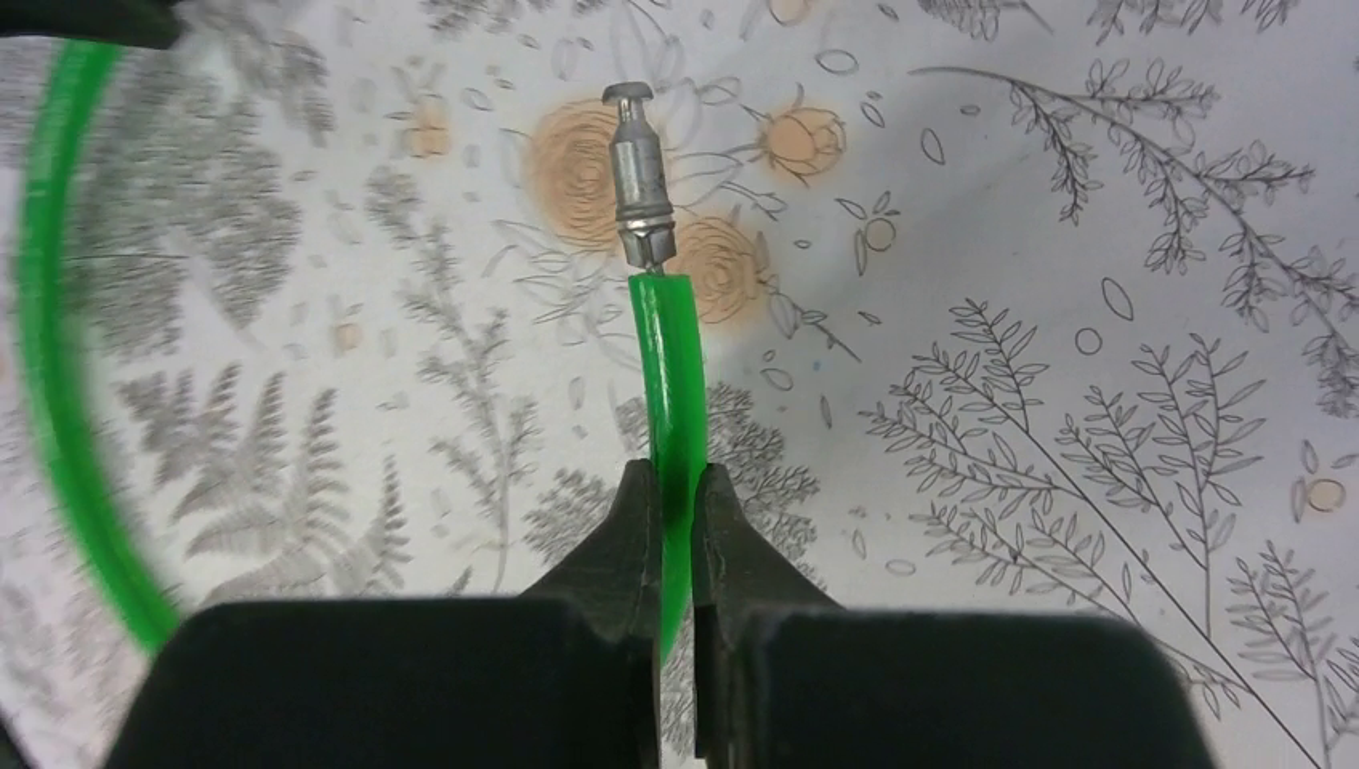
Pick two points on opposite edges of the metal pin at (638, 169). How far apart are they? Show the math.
Actual span ≈ 3.8 cm
Endpoints: (629, 82), (650, 271)
Span in the image = √((650 − 629)² + (271 − 82)²) = 190 px
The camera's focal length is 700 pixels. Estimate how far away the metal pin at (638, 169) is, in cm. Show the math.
Distance from the camera = focal length × actual span ÷ span in the image = 700 × 3.8 ÷ 190 = 14.0 cm
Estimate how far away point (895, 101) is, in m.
0.165
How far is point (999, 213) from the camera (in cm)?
16.4
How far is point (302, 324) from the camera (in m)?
0.217
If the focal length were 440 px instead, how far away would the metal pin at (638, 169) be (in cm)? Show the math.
Distance from the camera = focal length × actual span ÷ span in the image = 440 × 3.8 ÷ 190 = 8.8 cm
